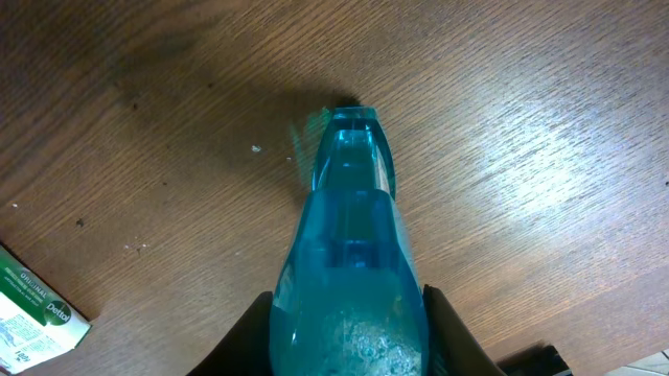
Order point (617,310) and point (503,173) by distance to the camera: which is closest?
Answer: point (503,173)
If you measured from the camera, would point (585,220) or point (127,133) be closer?
Answer: point (127,133)
need distance point (490,27) to point (617,310)
Use inches. A rough figure will do.
Answer: 9
If you stretched a string from point (585,220) straight to point (127,133), how long would it be (inches)? A rough figure will do.
Answer: 11
I need to know: is point (261,233) nearer the camera than point (490,27) is? Yes or no?
Answer: no
Is point (435,163) less than 3.9 in out from the lens? Yes or no?
Answer: no
